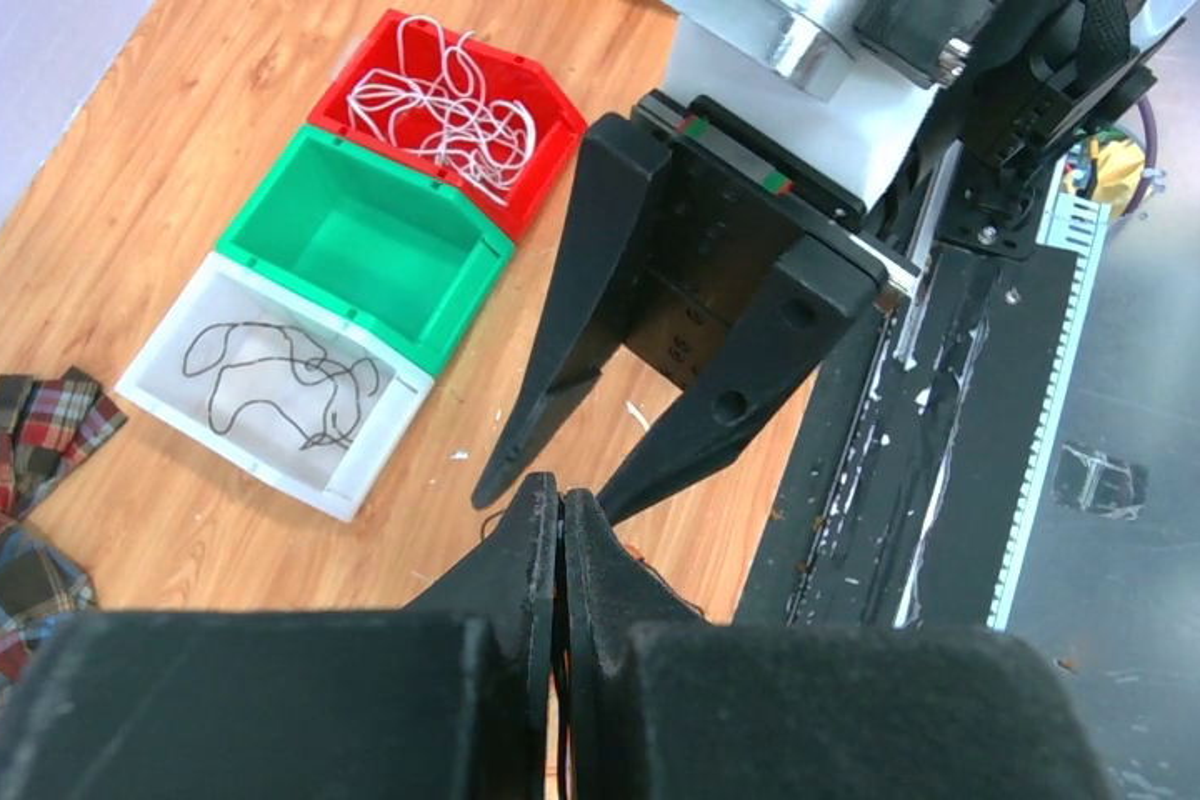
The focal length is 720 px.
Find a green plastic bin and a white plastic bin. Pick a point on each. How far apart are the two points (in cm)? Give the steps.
Green plastic bin: pixel (357, 232), depth ≈ 60.1 cm
White plastic bin: pixel (324, 387), depth ≈ 56.2 cm
Difference across the image ≈ 13.2 cm
Depth difference = 60.1 − 56.2 = 3.9 cm
Straight-line distance = √(difference across the image² + depth difference²) = √(13.2² + 3.9²) = 13.8 cm
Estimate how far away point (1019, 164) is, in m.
0.543
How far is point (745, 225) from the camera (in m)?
0.169
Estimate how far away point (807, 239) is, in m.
0.159
